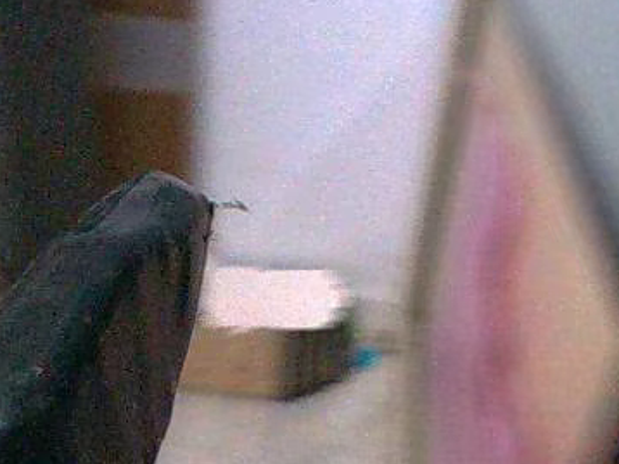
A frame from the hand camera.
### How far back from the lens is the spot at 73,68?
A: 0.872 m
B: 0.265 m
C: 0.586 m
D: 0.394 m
A

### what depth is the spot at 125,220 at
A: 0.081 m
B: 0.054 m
A

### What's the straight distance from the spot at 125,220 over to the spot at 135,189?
0.012 m.

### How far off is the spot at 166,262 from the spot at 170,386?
0.017 m.

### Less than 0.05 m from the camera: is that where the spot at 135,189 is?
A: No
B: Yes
A

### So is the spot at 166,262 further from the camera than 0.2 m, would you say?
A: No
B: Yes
A

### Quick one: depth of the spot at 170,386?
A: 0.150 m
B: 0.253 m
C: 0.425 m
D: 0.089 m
D

